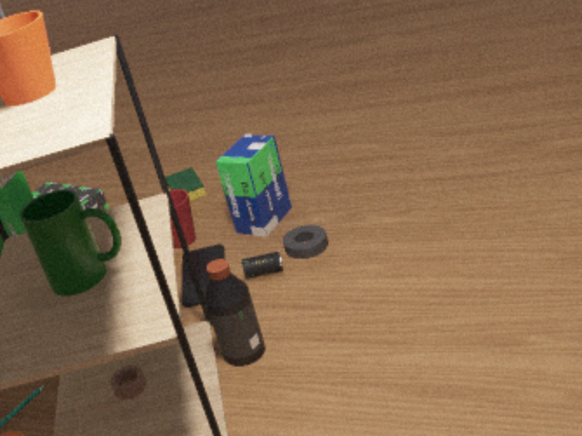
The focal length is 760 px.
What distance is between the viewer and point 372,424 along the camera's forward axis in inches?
36.71

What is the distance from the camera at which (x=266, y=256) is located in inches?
48.03

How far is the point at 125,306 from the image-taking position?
32.31 inches

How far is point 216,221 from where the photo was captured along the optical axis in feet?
4.63

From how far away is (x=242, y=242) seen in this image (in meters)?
1.33

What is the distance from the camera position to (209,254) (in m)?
1.30

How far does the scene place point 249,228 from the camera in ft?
4.39

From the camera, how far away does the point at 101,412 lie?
101.8 centimetres

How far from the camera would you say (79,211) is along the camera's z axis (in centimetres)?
83.6
